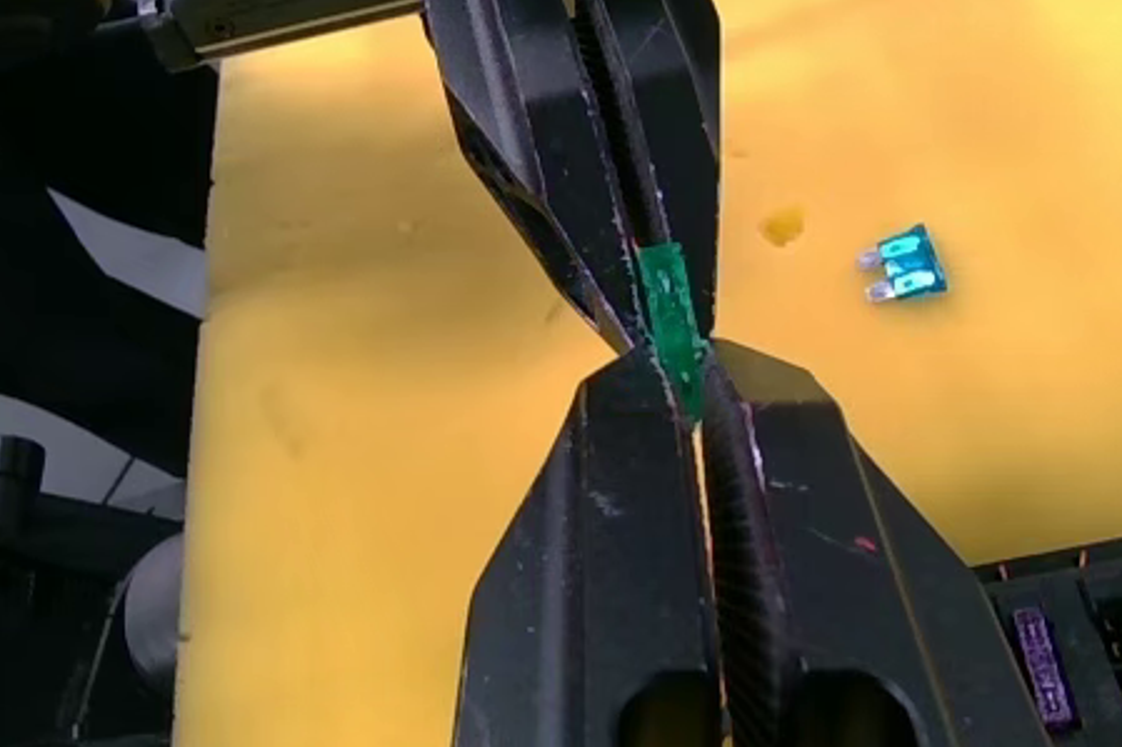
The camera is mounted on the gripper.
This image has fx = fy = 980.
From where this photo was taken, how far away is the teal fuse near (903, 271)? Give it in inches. Approximately 9.2 inches
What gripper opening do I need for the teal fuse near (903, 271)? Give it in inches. Approximately 0.7 inches
